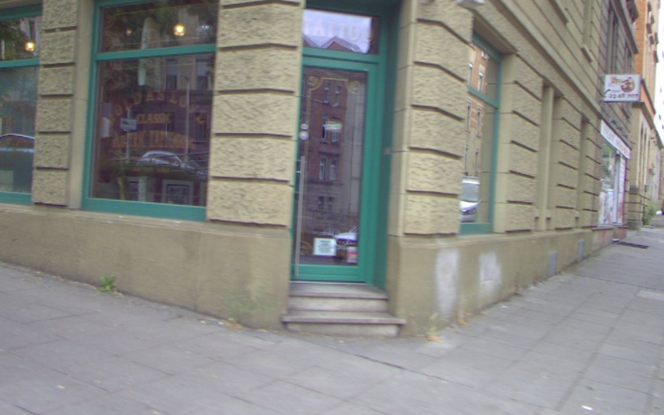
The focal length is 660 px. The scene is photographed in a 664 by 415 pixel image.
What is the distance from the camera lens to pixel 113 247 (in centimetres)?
648

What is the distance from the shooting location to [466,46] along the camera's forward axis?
6687 millimetres

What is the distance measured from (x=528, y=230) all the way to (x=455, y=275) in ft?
11.9

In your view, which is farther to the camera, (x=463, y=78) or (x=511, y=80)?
(x=511, y=80)

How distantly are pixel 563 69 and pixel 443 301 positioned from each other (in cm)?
644

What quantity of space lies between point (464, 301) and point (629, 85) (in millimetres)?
11462

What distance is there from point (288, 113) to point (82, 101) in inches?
105

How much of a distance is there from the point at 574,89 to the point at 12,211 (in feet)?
33.0

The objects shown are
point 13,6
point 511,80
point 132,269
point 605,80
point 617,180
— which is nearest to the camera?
point 132,269

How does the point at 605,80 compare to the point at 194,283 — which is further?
the point at 605,80

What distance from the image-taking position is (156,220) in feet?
20.8

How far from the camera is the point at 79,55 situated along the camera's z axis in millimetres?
6884

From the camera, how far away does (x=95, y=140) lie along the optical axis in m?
7.09

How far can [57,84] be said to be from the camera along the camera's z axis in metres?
6.98

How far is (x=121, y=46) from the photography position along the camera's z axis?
736 centimetres

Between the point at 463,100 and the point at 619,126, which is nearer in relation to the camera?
the point at 463,100

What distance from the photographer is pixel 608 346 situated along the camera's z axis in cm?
670

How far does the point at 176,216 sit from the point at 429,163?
249 centimetres

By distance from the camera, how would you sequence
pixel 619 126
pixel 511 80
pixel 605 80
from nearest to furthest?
pixel 511 80 → pixel 605 80 → pixel 619 126

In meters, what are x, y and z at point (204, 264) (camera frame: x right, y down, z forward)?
(-1.16, 0.50, 5.91)

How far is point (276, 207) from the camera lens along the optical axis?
5707 mm

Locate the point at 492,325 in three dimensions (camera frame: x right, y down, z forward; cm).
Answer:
(167, 118, 696)

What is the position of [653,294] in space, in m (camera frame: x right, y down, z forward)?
(5.13, 1.34, 10.80)
